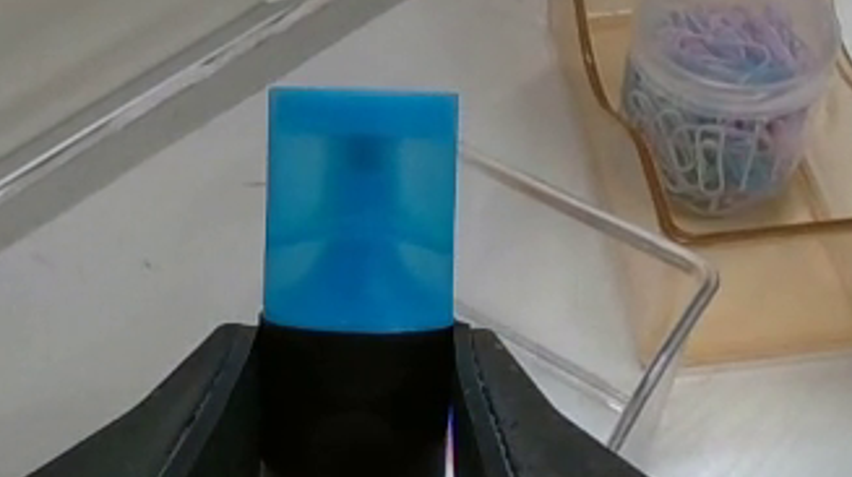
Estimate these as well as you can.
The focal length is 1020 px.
In reality, the blue cap is 2.5 cm wide.
Straight-line distance, the tan-orange box near (782, 295) to the blue cap near (360, 222): 16.2 cm.
Seen from the camera, the tan-orange box lies at a depth of 26.0 cm.
